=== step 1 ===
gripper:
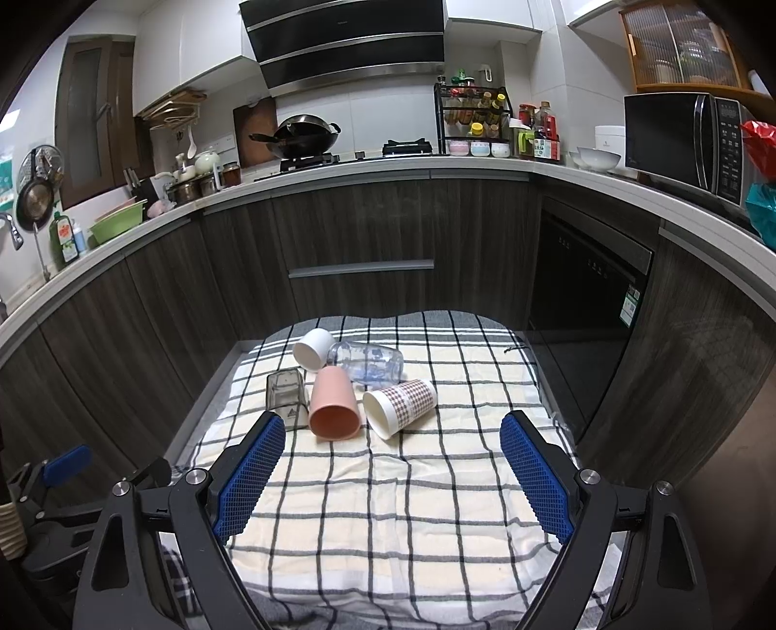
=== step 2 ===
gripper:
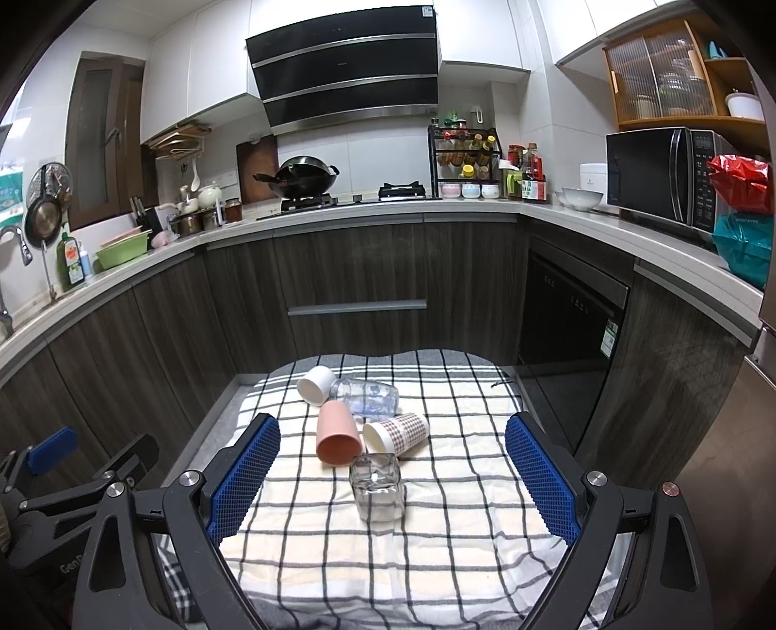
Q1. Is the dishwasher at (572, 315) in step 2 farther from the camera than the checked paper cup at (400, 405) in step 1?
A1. yes

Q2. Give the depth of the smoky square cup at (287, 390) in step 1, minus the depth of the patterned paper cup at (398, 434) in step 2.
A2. 7.2cm

